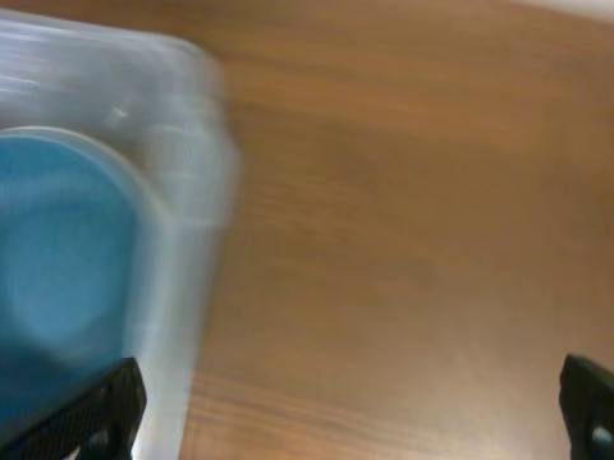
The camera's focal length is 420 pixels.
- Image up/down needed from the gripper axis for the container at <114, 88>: up
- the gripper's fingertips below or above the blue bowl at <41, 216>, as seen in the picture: below
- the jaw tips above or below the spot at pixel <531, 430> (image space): above
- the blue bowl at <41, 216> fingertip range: 33 cm
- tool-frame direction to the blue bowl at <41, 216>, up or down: down
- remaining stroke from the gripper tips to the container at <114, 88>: 31 cm
